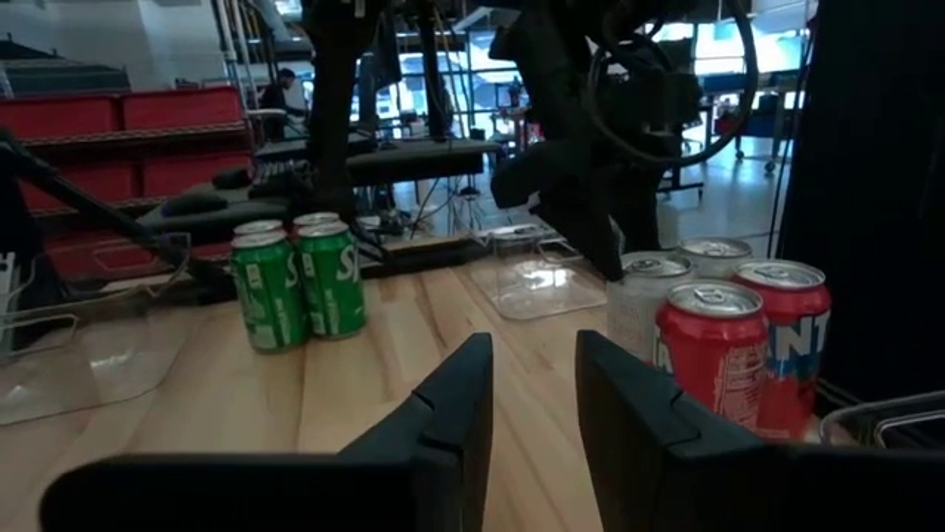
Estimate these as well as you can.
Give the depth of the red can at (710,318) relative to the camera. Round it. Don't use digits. twenty-eight centimetres
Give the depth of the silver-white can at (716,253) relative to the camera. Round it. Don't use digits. thirty-seven centimetres
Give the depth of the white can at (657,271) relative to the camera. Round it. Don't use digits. thirty-four centimetres
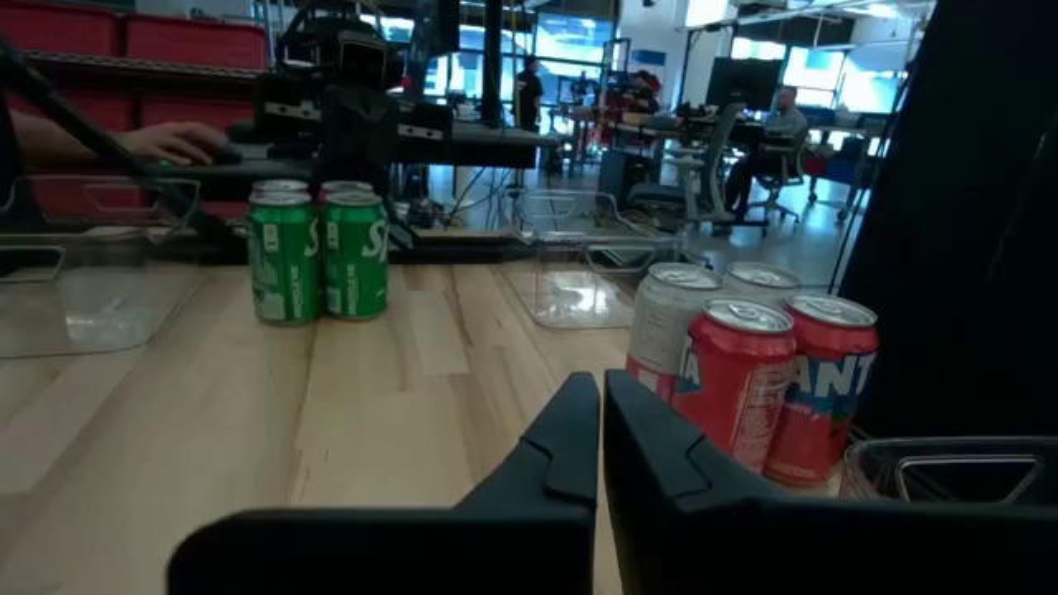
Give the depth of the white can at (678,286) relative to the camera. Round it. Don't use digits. thirty-seven centimetres
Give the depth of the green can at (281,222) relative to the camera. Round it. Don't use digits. forty-nine centimetres
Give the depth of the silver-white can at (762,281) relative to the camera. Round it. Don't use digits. forty centimetres
